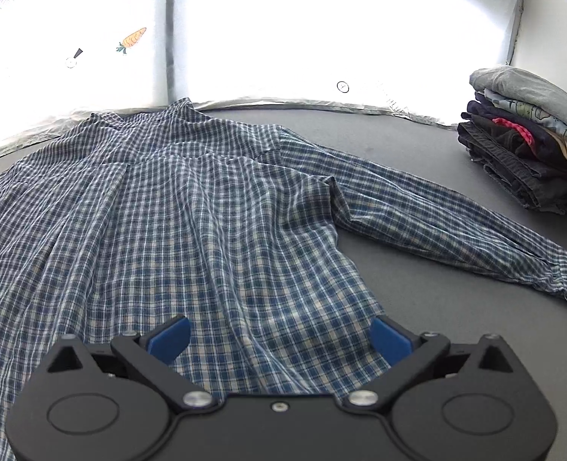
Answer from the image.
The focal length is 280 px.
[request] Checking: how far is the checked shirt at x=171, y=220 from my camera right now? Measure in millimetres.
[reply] 248mm
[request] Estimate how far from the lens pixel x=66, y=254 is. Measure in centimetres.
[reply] 19.2cm
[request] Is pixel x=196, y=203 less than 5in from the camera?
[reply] no
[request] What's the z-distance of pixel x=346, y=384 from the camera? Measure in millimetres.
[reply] 151mm
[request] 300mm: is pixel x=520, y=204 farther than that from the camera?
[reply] yes
